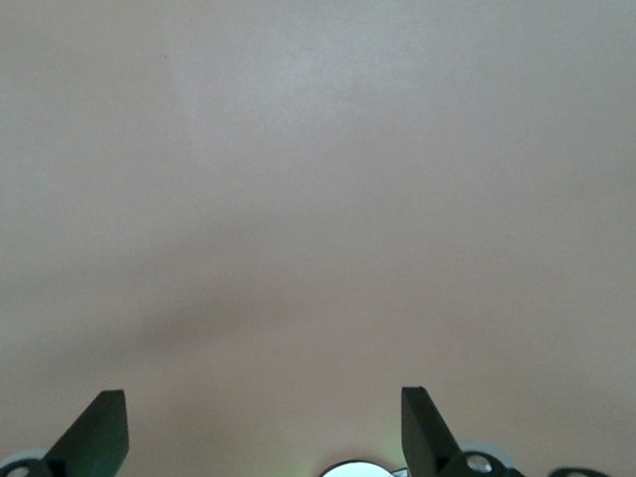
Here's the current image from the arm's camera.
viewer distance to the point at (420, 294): 69.5 cm
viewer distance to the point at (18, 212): 60.4 cm
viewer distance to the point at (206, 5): 57.7 cm
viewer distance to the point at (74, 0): 55.8 cm
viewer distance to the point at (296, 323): 68.4 cm
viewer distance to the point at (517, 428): 76.3 cm
